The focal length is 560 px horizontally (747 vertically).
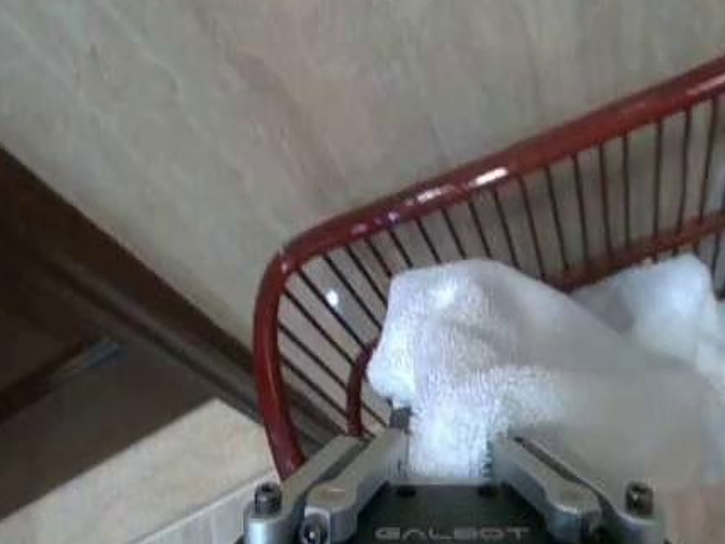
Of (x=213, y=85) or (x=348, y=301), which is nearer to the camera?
(x=213, y=85)

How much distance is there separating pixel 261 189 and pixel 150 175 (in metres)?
0.072

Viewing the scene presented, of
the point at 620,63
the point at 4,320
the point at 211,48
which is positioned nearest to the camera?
the point at 211,48

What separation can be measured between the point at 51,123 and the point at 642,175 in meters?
0.390

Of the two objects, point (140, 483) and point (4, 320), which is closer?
point (4, 320)

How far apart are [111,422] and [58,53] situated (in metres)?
0.590

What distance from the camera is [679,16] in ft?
1.204

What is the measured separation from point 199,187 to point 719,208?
393 millimetres

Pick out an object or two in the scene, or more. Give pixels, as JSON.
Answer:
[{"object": "towel", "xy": [587, 378]}]

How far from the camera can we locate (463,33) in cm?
34.3

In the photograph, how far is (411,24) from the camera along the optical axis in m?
0.331

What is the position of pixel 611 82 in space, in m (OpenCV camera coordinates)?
(0.186, -0.106, 0.397)

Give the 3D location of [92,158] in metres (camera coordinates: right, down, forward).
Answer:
(-0.164, -0.052, 0.353)

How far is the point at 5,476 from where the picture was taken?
0.843m

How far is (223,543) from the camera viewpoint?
808 mm

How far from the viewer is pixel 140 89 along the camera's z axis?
326mm

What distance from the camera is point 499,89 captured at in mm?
381

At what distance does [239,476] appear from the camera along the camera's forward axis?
81.7 centimetres
